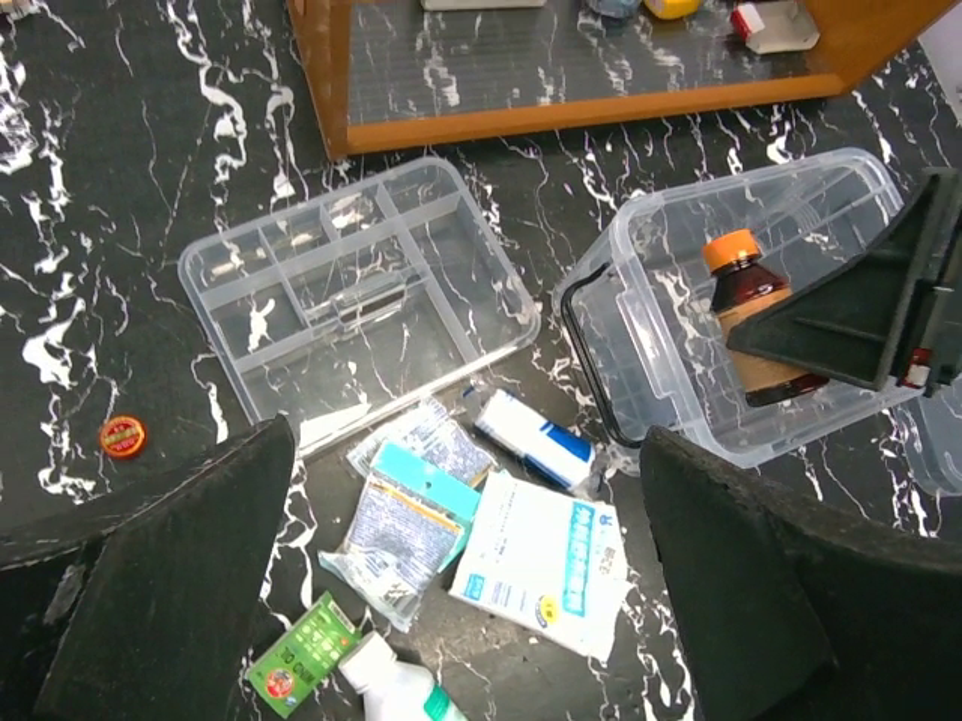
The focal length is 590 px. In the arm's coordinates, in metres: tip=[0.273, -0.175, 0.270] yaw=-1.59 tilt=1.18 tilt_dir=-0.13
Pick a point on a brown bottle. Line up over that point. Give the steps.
Brown bottle: at (747, 301)
Going straight down, the gripper lands at: (380, 499)
Offset right in the image ≈ 0.186 m
Offset up in the image ≈ 0.103 m
Image right, in the arm's axes = (cos(yaw), sin(yaw)) = (cos(-1.59), sin(-1.59)) = (-0.019, -1.000)
Image up, in the arm's axes = (-sin(yaw), cos(yaw)) = (1.000, -0.019)
Move = offset right × image right + offset up × image up = 0.186 × (-0.019, -1.000) + 0.103 × (1.000, -0.019) = (0.099, -0.188) m
New position = tip + move = (0.273, -0.175) + (0.099, -0.188) = (0.372, -0.363) m
Distance to move = √(0.099² + (-0.188)²) = 0.212 m
Already lined up (within 0.02 m)? 0.212 ≥ 0.02, so no
